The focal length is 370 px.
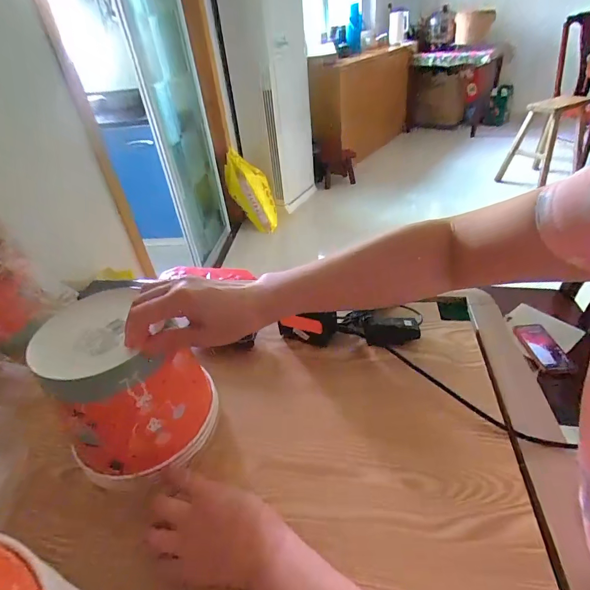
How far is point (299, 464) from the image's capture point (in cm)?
39.4

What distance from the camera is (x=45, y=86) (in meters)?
1.010

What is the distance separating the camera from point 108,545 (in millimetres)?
345

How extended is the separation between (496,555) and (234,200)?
2.507 metres

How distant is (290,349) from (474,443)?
0.828 feet

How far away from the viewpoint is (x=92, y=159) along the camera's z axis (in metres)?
1.201

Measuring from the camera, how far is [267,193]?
7.919 feet

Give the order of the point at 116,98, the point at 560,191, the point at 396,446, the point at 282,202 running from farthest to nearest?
1. the point at 282,202
2. the point at 116,98
3. the point at 396,446
4. the point at 560,191

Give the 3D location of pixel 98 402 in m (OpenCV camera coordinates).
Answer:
(-0.175, 0.096, 0.332)

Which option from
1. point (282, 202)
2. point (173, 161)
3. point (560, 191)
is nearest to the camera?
point (560, 191)

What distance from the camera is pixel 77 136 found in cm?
113.8

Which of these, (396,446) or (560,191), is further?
(396,446)

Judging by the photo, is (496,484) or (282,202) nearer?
(496,484)

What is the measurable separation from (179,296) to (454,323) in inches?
16.03

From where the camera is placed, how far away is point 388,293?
0.385 metres

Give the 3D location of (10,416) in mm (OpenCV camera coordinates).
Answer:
(-330, 142, 434)

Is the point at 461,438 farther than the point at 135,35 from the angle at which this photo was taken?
No

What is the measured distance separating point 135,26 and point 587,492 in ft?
6.782

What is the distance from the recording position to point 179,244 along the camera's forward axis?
2.368 metres

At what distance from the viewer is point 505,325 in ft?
3.344

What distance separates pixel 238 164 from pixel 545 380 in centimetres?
199.6

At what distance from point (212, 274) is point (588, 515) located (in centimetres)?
90.2

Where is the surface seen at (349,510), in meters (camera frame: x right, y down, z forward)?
(0.052, 0.205, 0.355)
